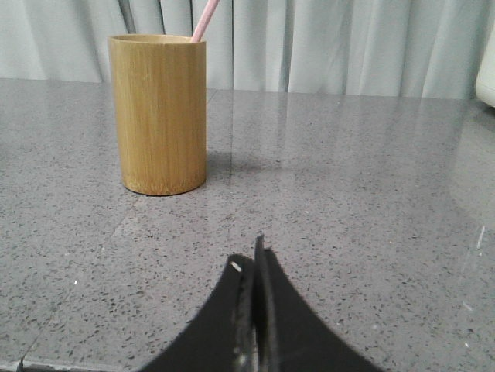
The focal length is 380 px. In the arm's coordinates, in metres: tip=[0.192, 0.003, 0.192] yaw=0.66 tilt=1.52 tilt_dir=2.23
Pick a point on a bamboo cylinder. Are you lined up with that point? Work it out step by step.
Bamboo cylinder: at (158, 113)
Going straight down, the gripper lands: below the picture
Offset right in the picture ≈ -0.074 m
Offset up in the picture ≈ 0.213 m
Picture right, in the arm's axes = (cos(yaw), sin(yaw)) = (cos(0.66), sin(0.66)) = (0.790, 0.613)
Picture up, in the arm's axes = (-sin(yaw), cos(yaw)) = (-0.613, 0.790)
Move = offset right * picture right + offset up * picture up = -0.074 * (0.790, 0.613) + 0.213 * (-0.613, 0.790) = (-0.189, 0.123) m
Goal = tip + move = (0.192, 0.003) + (-0.189, 0.123) = (0.003, 0.126) m
Length of the move = sqrt((-0.189)^2 + 0.123^2) = 0.225 m
Lined up (within 0.02 m)? 0.225 >= 0.02, so no
